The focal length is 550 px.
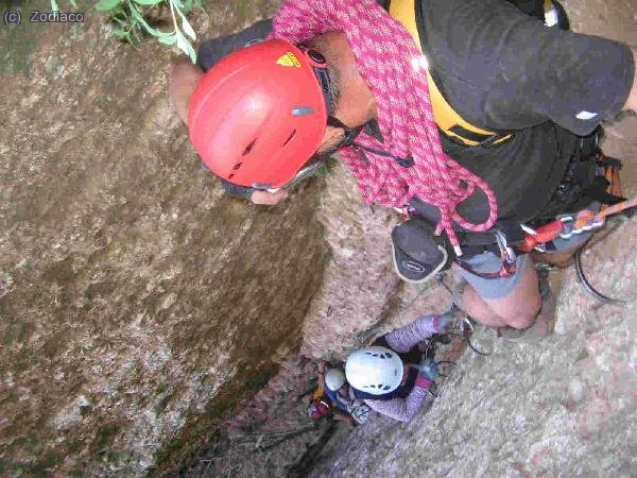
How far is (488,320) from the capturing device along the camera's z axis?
3.86 m

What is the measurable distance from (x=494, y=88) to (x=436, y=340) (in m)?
3.88

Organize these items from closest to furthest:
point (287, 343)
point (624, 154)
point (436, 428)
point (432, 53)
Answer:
point (432, 53) → point (624, 154) → point (436, 428) → point (287, 343)

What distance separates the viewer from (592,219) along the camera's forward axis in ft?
8.85

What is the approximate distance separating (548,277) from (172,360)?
106 inches

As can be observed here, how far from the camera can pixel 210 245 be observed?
3.48 meters

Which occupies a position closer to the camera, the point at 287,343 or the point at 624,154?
the point at 624,154

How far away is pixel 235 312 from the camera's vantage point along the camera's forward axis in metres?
4.07

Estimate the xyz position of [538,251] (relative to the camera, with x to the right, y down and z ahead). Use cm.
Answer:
(140, 8, 348)

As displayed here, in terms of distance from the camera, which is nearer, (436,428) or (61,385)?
(61,385)

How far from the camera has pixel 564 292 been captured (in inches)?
139

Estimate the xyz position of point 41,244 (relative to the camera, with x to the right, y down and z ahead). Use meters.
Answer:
(-1.35, 0.03, 2.67)

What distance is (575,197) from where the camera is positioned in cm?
273

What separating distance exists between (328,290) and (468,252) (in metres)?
2.10

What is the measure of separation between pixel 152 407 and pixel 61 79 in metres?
2.54

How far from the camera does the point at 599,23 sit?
10.2 ft

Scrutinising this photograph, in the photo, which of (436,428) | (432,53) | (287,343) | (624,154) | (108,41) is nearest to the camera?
(432,53)

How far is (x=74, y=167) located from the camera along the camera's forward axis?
2596mm

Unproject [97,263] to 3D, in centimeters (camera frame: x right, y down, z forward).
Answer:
(-120, 13, 297)

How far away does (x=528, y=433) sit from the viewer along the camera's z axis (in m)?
3.07

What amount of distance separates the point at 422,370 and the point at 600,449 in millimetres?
2416

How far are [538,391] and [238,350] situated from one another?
2285mm
